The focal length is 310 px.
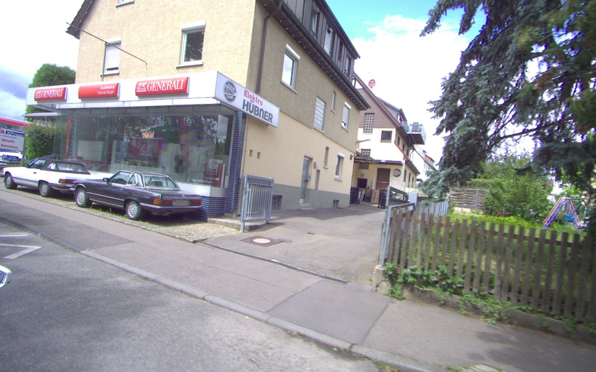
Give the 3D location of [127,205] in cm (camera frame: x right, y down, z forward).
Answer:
(-473, 31, 844)

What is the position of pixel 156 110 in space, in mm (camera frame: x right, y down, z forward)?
(-5200, -2958, 11190)

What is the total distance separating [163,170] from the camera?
10.8m

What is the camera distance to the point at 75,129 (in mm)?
14346

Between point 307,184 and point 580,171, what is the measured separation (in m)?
12.0

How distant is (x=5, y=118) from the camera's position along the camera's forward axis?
34408mm

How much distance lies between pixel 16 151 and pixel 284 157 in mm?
19193

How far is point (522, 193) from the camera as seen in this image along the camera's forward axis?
19.3 meters

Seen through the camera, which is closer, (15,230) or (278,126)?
(15,230)

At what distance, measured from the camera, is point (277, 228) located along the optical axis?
30.6 ft

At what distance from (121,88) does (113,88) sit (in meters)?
0.28

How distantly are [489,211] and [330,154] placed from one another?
1495cm

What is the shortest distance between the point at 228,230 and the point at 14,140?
2017 cm

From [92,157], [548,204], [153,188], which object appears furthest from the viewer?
[548,204]

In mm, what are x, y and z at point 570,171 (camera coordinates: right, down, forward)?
(3895, -320, 4408)

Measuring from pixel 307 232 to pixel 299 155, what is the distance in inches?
213

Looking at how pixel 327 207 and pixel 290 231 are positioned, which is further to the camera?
pixel 327 207

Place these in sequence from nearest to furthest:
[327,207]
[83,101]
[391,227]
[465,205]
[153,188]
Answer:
[391,227], [153,188], [83,101], [327,207], [465,205]

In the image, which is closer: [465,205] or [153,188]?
[153,188]

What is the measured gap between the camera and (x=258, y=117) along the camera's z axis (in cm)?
1019

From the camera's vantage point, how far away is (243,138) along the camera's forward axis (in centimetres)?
1018

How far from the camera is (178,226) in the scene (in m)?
8.41

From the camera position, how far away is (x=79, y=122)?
14559mm
